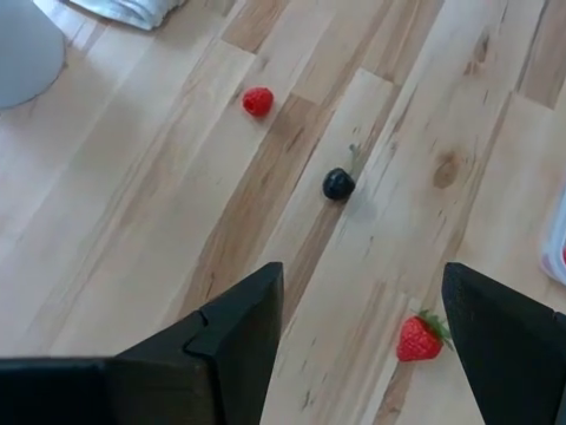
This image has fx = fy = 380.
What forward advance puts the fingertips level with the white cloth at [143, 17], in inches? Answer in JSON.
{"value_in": 10.8}
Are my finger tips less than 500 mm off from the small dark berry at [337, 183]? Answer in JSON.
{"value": true}
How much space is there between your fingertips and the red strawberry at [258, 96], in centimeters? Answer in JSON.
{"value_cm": 25.3}
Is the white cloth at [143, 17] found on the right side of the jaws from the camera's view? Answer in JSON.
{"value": false}
